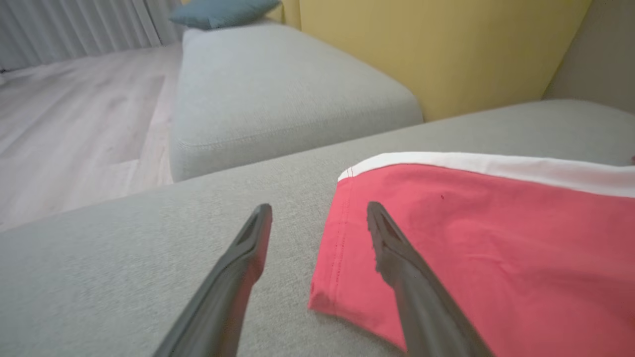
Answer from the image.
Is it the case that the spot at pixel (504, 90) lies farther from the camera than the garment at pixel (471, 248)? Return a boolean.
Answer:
true
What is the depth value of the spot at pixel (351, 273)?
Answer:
~6.4 inches
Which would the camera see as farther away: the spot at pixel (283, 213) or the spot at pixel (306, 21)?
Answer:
the spot at pixel (306, 21)
